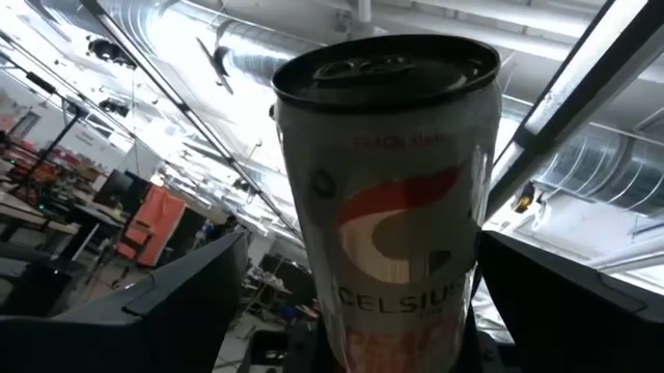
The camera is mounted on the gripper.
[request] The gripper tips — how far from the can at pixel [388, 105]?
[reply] Roughly 5.3 centimeters
